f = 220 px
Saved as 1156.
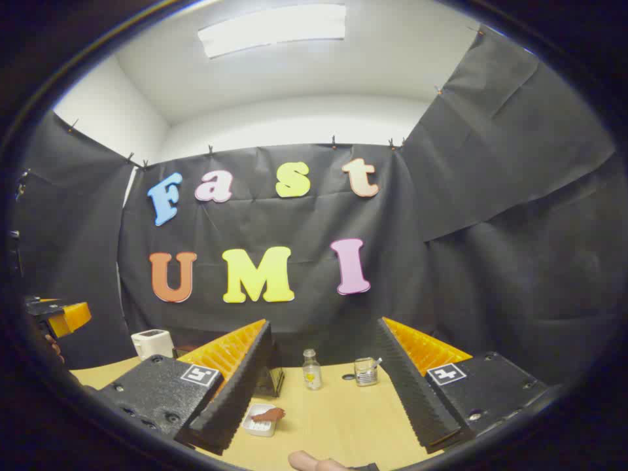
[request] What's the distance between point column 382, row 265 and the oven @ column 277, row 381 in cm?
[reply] 79.7
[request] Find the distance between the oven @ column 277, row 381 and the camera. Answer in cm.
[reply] 56.3
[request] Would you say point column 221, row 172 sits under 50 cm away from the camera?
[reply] No
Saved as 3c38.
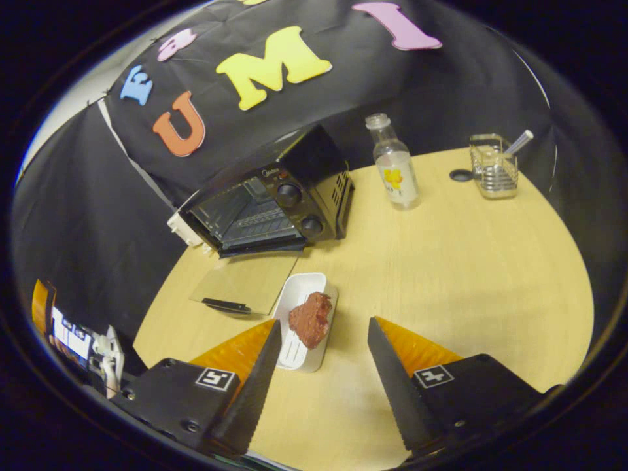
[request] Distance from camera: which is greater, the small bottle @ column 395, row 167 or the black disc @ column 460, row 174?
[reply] black disc
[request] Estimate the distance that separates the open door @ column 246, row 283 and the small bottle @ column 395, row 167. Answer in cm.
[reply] 39.5
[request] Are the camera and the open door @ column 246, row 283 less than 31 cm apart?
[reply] No
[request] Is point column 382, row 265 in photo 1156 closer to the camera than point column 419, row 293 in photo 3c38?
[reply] No
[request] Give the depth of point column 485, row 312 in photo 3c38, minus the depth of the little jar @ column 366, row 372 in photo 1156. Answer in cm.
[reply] -40.2
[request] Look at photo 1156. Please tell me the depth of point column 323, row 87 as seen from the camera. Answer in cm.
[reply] 215.5
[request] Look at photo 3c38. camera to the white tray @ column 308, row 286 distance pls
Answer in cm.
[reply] 31.4
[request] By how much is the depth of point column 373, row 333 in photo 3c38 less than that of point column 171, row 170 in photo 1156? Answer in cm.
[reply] 104.4
